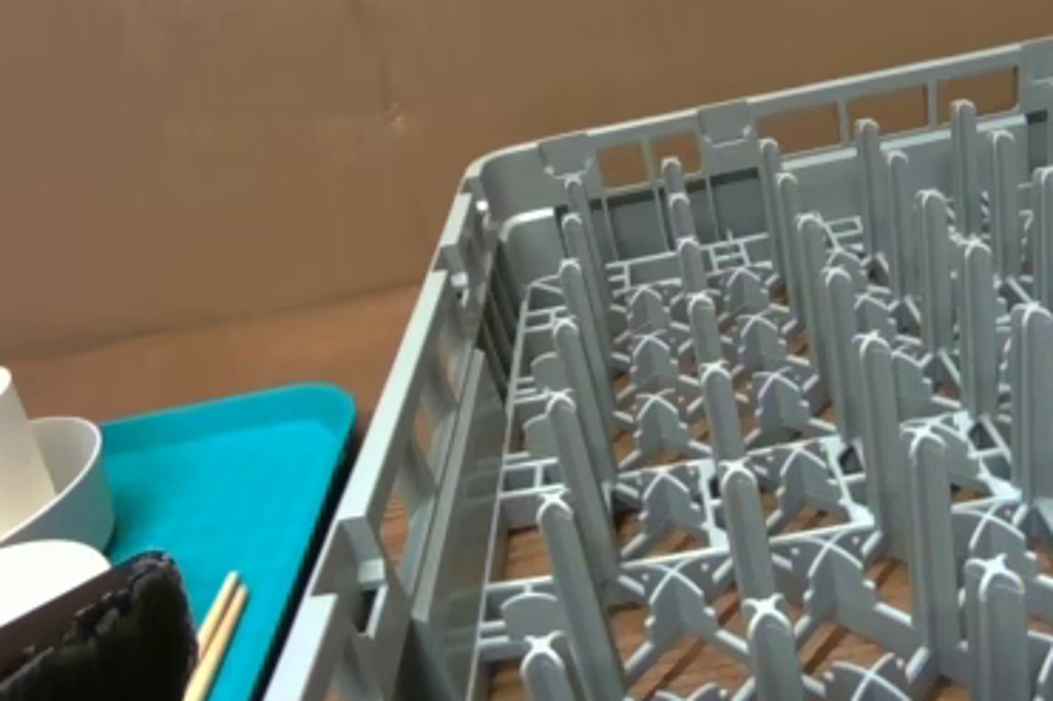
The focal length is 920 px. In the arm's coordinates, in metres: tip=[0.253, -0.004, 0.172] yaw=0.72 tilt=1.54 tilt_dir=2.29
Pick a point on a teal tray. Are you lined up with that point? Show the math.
Teal tray: at (225, 466)
Spot straight below the gripper: below the image
Gap right in the image ≈ -0.251 m
Gap up in the image ≈ 0.314 m
Image right, in the arm's axes = (cos(yaw), sin(yaw)) = (cos(0.72), sin(0.72)) = (0.752, 0.659)
Image up, in the arm's axes = (-sin(yaw), cos(yaw)) = (-0.659, 0.752)
Move = gap right × image right + gap up × image up = -0.251 × (0.752, 0.659) + 0.314 × (-0.659, 0.752) = (-0.396, 0.071) m
Target = tip + move = (0.253, -0.004) + (-0.396, 0.071) = (-0.143, 0.067) m
Distance to move = √((-0.396)² + 0.071²) = 0.402 m
Lined up (within 0.02 m)? 0.402 ≥ 0.02, so no
